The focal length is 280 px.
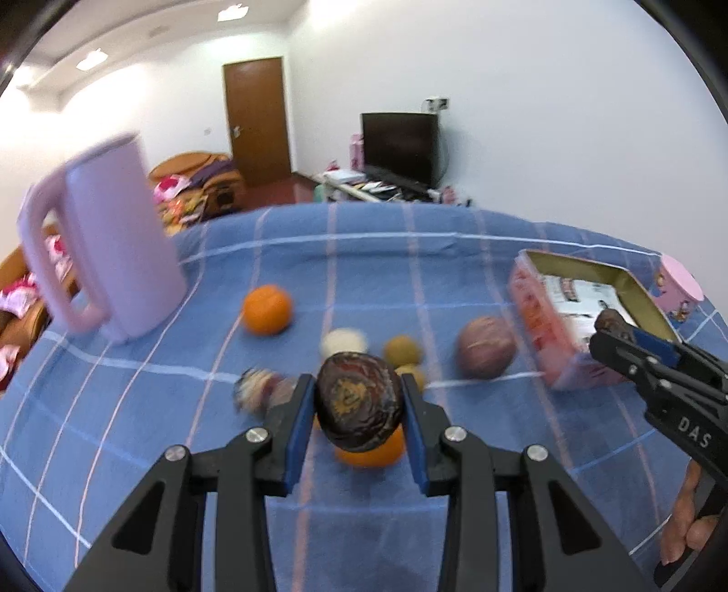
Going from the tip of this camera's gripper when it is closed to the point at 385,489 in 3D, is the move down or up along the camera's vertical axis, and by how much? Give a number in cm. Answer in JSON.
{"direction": "down", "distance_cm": 6.9}

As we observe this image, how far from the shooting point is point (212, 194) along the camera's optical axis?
254.1cm

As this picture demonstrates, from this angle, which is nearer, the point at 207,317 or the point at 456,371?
the point at 456,371

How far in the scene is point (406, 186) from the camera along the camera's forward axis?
1541 millimetres

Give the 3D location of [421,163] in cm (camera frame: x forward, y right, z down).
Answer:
(139.1, 37.3, -83.7)

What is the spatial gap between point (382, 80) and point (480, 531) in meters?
2.300

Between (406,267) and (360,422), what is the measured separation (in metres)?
0.223

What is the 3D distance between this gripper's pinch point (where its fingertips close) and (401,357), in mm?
77

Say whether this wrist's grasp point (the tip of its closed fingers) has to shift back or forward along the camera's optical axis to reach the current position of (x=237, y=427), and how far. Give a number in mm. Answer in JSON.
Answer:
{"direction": "forward", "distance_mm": 38}

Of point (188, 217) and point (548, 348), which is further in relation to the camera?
point (188, 217)

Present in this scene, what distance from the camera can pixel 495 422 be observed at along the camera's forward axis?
166mm

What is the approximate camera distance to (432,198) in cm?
135.2

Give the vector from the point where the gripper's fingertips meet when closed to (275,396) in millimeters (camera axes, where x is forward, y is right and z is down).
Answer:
(28, -48, 17)

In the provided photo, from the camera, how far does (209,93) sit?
2.525m

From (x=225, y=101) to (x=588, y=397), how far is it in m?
4.404

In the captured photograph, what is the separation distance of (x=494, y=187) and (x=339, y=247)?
4.163ft

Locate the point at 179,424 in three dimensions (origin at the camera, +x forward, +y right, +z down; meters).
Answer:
(0.165, -0.132, 0.084)

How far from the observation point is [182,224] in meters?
1.440

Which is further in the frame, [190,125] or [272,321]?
[190,125]

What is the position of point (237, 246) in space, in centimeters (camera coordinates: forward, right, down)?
(31.4, -14.5, -8.0)

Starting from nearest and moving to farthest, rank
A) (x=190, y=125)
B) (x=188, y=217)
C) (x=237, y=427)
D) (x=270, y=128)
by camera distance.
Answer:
(x=237, y=427), (x=188, y=217), (x=190, y=125), (x=270, y=128)

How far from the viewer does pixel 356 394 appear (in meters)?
0.100

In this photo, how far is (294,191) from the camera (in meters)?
3.392

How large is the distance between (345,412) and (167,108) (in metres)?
4.346

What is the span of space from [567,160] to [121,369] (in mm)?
1428

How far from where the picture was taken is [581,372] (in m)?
0.158

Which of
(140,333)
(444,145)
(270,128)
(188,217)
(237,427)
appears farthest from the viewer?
(270,128)
